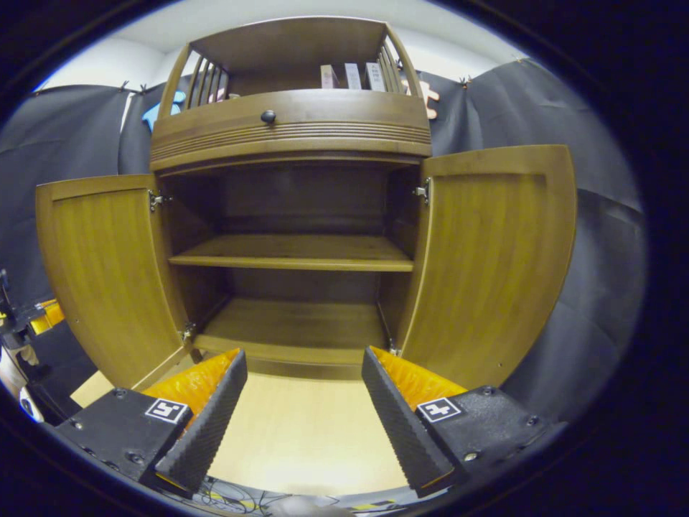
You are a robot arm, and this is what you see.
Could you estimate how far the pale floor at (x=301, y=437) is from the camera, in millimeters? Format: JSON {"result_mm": 342}
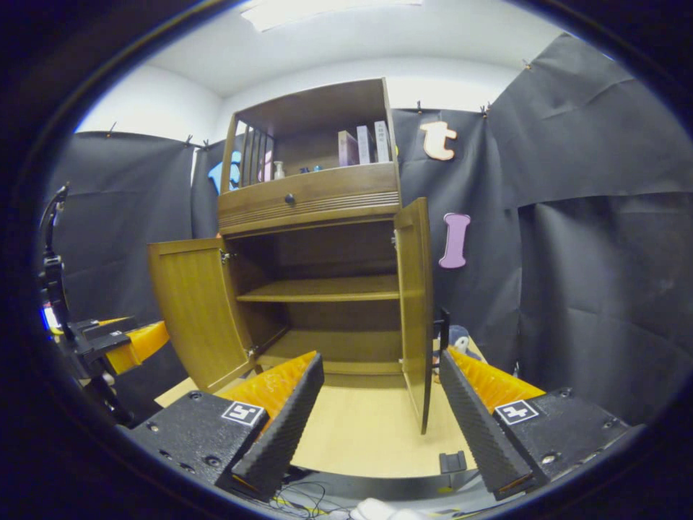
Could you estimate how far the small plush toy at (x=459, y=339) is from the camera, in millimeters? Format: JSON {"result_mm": 583}
